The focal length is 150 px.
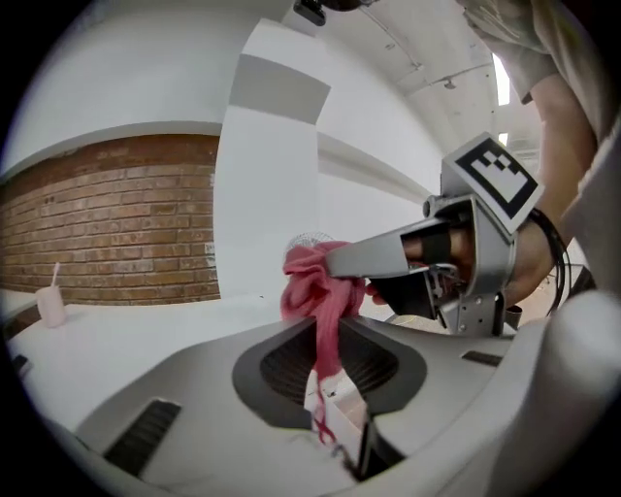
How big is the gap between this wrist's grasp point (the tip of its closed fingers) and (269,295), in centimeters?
46.8

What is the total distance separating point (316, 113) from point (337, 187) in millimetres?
450

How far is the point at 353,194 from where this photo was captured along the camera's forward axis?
3.212 feet

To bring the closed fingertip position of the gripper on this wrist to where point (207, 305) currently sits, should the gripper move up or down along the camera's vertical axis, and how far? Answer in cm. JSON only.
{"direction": "down", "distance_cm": 13.1}

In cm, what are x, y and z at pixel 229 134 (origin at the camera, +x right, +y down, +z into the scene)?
(-32.5, -39.1, 40.1)

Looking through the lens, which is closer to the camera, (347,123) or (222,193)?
(222,193)

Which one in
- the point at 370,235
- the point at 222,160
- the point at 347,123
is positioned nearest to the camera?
the point at 222,160

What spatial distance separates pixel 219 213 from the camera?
415 millimetres

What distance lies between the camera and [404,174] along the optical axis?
1096 millimetres

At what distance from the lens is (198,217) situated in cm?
51.4

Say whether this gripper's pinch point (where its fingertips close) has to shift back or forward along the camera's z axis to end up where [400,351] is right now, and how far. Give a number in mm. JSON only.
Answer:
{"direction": "back", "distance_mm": 56}

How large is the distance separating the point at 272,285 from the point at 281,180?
15.74 inches

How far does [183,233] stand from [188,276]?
18.3cm

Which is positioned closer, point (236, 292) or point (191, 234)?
point (236, 292)

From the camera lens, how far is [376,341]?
6.6cm

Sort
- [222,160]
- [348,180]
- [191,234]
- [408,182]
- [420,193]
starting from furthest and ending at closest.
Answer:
[420,193] > [408,182] > [348,180] > [191,234] > [222,160]

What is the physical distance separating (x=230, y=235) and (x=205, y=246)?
226 mm

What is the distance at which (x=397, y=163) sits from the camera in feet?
3.378

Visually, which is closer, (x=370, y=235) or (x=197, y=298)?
(x=197, y=298)

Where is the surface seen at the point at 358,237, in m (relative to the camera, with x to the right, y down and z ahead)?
(0.268, -0.044, 1.015)

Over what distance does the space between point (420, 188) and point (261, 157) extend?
1.680 m

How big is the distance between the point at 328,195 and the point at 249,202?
515mm

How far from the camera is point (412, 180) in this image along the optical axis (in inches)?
47.56

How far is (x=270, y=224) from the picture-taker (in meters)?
0.507

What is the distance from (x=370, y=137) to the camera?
838 mm

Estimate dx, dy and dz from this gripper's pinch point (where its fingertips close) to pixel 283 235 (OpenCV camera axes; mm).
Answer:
(-144, -84, 427)

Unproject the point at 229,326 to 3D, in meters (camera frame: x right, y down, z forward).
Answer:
(-0.211, 0.193, 0.281)
